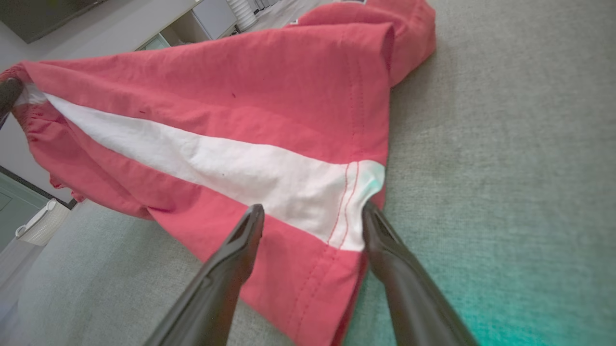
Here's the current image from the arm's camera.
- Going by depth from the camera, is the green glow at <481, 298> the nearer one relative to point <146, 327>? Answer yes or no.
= yes
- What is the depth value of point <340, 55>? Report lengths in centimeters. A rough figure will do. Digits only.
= 11
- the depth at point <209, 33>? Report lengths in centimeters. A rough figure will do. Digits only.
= 234
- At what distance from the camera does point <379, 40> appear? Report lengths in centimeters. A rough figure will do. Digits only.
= 11
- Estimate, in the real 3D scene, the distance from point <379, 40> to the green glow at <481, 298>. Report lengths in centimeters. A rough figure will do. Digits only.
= 11
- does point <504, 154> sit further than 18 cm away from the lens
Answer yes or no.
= no
